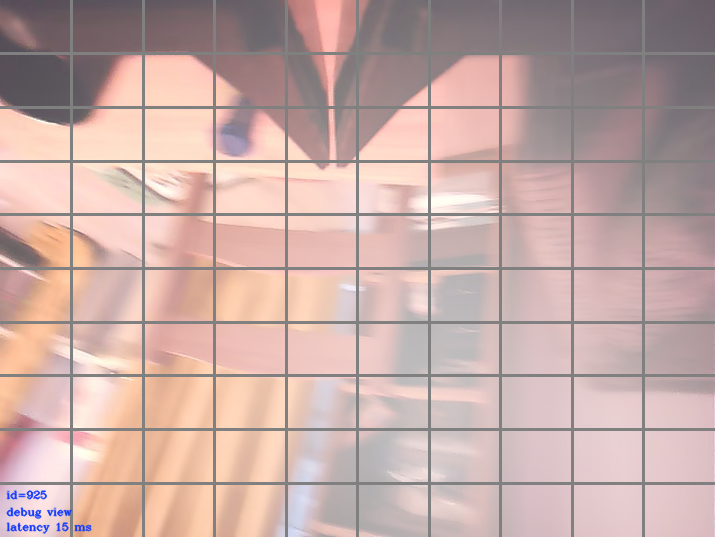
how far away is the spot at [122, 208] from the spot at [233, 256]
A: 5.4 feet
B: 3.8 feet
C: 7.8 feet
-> A
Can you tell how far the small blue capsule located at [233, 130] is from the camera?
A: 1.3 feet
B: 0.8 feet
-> A
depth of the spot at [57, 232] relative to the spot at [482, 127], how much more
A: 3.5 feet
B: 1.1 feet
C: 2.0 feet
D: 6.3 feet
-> A
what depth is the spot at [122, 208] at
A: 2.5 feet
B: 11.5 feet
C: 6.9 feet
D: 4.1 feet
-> C
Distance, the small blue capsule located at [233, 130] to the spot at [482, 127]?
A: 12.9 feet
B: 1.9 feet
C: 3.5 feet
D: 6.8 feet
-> C
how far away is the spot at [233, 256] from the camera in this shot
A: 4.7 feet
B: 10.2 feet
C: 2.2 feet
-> C
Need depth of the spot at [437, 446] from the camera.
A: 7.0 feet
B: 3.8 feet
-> B
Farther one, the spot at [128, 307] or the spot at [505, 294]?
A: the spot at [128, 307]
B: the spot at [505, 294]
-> A
